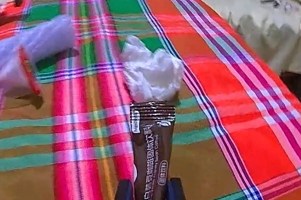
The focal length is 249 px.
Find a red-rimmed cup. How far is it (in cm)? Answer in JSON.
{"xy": [14, 77], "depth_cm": 16.1}
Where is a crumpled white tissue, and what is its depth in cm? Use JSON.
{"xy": [151, 70], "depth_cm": 16.0}
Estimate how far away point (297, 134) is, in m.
0.174
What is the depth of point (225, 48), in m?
0.254
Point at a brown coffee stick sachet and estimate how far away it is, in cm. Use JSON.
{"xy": [151, 150], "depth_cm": 12.8}
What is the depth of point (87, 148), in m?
0.150
